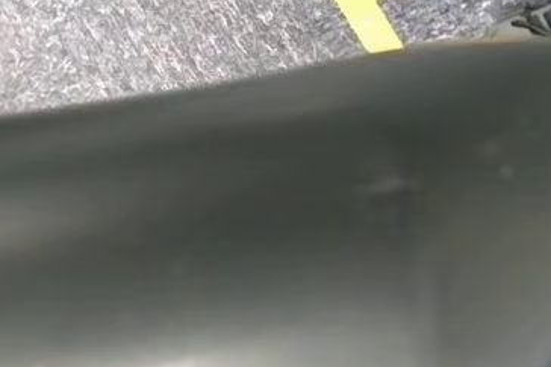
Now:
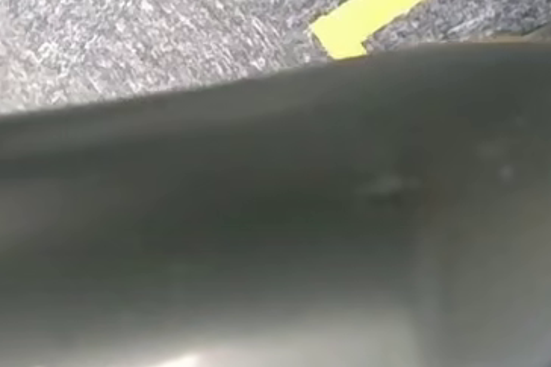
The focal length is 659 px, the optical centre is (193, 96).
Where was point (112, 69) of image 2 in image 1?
[109, 15]
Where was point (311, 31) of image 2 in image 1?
out of view
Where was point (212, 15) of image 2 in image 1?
out of view
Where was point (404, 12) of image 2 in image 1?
out of view
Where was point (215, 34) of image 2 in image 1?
out of view
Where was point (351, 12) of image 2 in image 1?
out of view
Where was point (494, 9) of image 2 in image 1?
out of view
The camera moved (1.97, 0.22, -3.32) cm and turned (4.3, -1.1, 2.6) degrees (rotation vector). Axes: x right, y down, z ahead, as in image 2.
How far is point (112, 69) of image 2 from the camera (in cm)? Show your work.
In image 1: (109, 15)
Lens distortion: small
With the camera's turn undone = (109, 15) rotated by (-4.3, 1.1, -2.6) degrees = (120, 69)
Disparity in x = 120 - 112 = 8 px, too small to triangulate
Estimated depth ≈ 105.5 cm
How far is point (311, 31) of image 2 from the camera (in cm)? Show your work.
In image 1: out of view, so can't triangulate
Estimated depth ≈ 81.9 cm
